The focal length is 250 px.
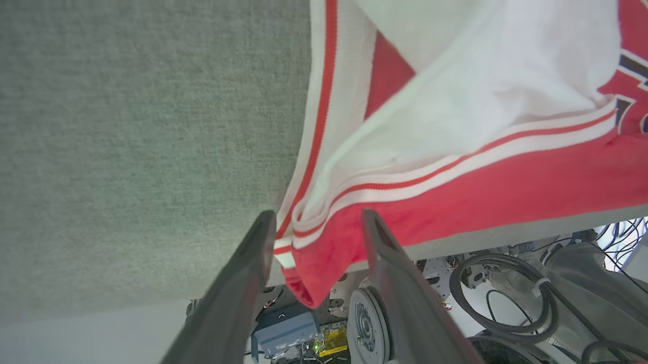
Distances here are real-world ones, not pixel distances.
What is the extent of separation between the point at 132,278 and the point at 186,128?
9.3 cm

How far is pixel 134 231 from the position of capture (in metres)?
0.11

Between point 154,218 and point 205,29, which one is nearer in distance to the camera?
point 205,29

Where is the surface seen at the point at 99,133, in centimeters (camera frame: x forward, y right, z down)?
(8.9, -8.2, -1.5)

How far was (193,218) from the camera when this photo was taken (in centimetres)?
11.6

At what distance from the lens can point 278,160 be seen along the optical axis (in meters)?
0.11

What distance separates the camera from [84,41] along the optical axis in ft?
0.24

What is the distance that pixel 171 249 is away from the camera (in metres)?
0.12

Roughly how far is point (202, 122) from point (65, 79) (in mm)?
44

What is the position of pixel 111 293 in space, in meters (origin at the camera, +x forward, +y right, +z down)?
(0.129, -0.114, 0.064)

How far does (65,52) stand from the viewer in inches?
2.93

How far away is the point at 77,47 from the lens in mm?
75

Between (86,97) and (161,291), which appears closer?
(86,97)

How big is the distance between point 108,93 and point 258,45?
0.05 m

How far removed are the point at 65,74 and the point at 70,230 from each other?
0.232ft

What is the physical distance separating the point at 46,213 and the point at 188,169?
65mm

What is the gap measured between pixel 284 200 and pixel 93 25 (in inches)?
3.53

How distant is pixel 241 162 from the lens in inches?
4.17

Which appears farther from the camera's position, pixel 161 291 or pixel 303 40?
pixel 161 291

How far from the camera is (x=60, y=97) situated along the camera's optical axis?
80 millimetres

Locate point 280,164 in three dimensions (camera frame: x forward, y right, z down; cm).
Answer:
(10.9, -1.8, -0.5)
